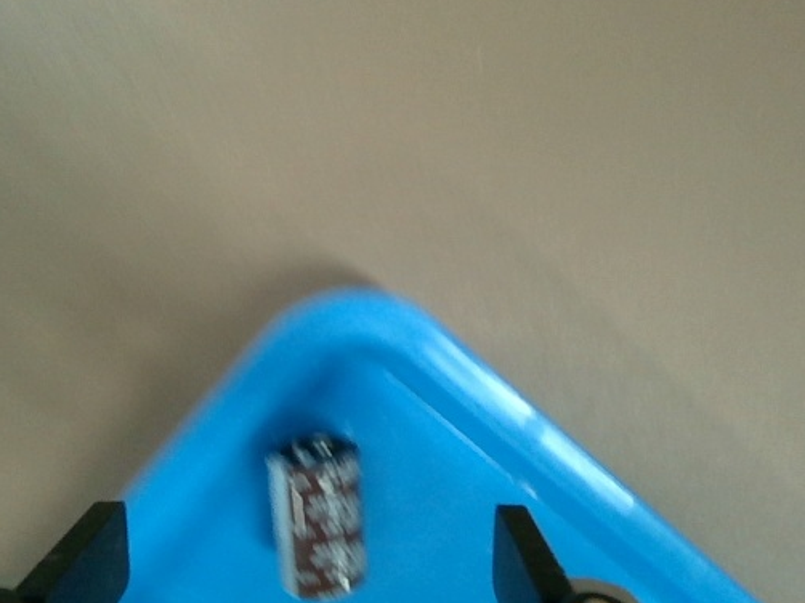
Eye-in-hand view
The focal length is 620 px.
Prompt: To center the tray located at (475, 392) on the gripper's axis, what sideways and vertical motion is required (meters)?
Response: 0.048m right / 0.033m up.

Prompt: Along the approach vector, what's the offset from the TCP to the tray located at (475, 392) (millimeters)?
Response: 26mm.

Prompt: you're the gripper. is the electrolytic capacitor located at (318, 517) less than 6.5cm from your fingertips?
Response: Yes.

